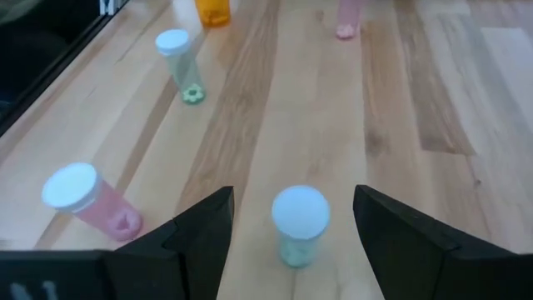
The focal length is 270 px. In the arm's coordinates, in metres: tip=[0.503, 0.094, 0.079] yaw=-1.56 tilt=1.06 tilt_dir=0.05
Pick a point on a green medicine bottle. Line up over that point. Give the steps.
Green medicine bottle: pixel (301, 224)
Going straight down, the gripper lands at: (296, 214)
Error right in the picture ≈ 0.002 m
Error up in the picture ≈ -0.005 m
Picture right, in the arm's axes = (cos(yaw), sin(yaw)) = (cos(-1.56), sin(-1.56)) = (0.011, -1.000)
Picture up, in the arm's axes = (-sin(yaw), cos(yaw)) = (1.000, 0.011)
Move = error right × picture right + error up × picture up = 0.002 × (0.011, -1.000) + (-0.005) × (1.000, 0.011) = (-0.005, -0.002) m
New position = tip + move = (0.503, 0.094) + (-0.005, -0.002) = (0.498, 0.092) m
Distance to move = √((-0.005)² + (-0.002)²) = 0.005 m
Already lined up (within 0.02 m)? 0.005 < 0.02, so yes
